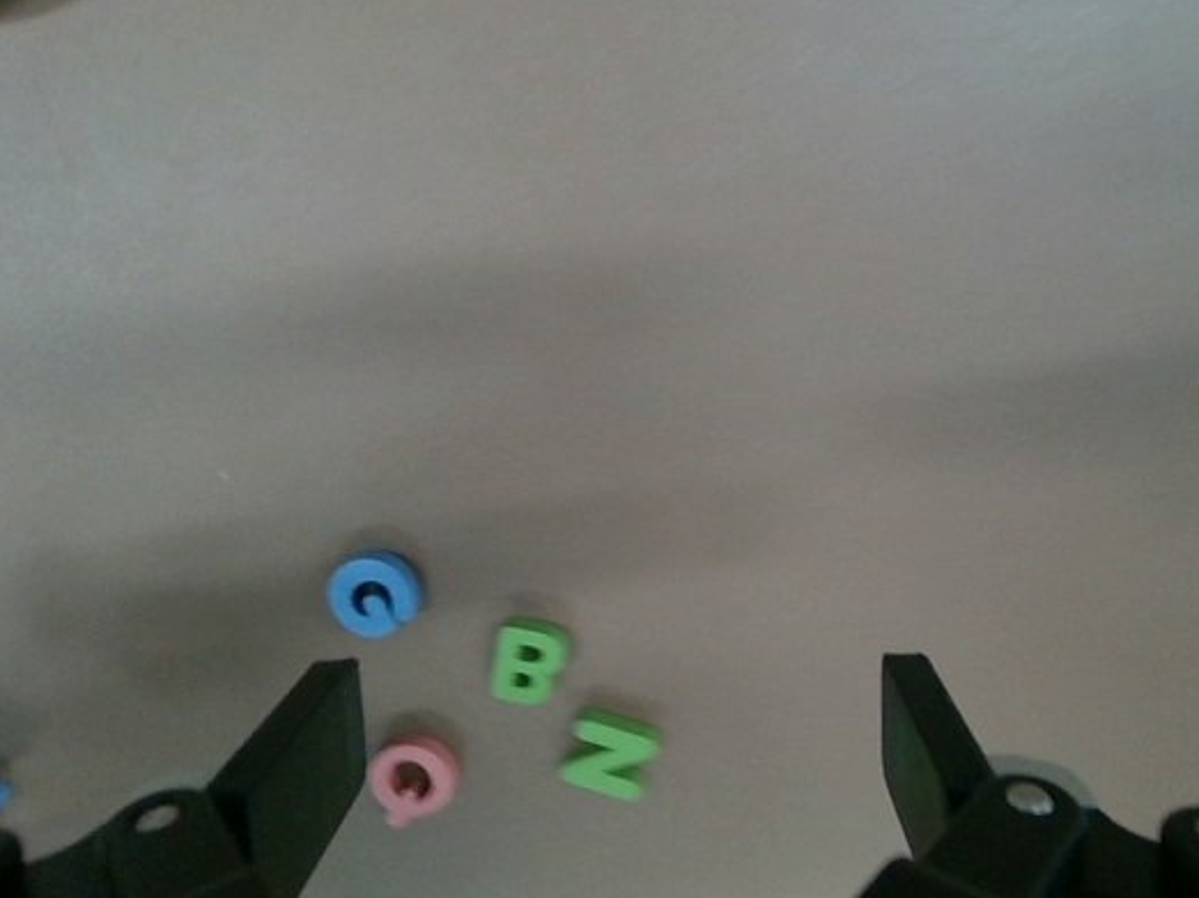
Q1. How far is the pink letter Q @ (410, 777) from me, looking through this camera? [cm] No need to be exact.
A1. About 35 cm.

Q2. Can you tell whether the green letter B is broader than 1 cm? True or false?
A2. True.

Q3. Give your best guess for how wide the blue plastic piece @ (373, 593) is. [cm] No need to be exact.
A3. About 3 cm.

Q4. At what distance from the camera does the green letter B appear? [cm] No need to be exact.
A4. About 34 cm.

